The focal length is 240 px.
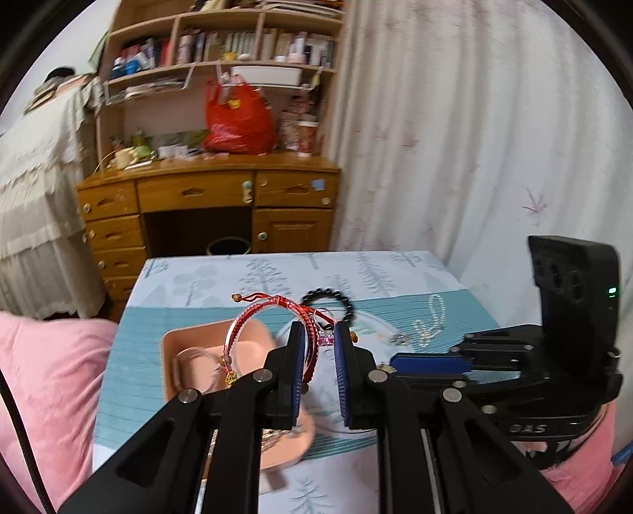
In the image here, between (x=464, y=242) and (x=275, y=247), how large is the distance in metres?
0.77

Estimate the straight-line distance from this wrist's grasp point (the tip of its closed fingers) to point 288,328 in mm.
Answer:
212

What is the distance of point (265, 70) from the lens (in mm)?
765

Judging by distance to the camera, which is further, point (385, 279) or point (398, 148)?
point (398, 148)

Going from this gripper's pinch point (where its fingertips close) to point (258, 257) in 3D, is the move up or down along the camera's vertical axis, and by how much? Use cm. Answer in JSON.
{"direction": "up", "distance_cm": 5.5}

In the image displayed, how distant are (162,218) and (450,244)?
47.61 inches

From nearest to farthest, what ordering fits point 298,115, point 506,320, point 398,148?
point 506,320 → point 398,148 → point 298,115

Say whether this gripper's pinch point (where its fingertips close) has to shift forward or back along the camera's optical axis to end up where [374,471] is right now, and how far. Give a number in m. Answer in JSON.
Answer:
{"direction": "forward", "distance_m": 0.050}

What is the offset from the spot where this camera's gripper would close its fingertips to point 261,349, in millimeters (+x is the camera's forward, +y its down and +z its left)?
(160, 68, 68)

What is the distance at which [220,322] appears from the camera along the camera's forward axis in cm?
26.7

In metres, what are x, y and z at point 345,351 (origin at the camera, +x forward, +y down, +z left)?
(0.090, 0.032, -0.011)

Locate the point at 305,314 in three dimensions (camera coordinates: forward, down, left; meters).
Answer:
(0.134, 0.026, 0.006)

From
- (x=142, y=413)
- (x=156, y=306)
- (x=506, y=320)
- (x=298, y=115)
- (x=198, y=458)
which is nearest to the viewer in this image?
(x=198, y=458)

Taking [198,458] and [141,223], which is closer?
[198,458]

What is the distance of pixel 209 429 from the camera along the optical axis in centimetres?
6.2

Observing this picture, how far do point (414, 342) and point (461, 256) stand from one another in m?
0.31

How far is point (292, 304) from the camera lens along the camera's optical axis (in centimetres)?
13.8

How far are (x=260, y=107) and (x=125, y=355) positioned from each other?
99.7cm

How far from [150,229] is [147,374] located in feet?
2.94

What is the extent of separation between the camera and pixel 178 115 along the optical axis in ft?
3.26

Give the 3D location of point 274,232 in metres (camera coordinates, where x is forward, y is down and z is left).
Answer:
(1.020, -0.151, 0.174)

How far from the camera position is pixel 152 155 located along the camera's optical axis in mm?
893

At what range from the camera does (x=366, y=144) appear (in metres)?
0.76

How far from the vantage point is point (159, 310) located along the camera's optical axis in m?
0.32

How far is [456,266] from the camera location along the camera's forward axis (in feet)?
1.76

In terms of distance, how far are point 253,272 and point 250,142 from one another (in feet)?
2.50

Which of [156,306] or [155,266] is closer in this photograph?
[156,306]
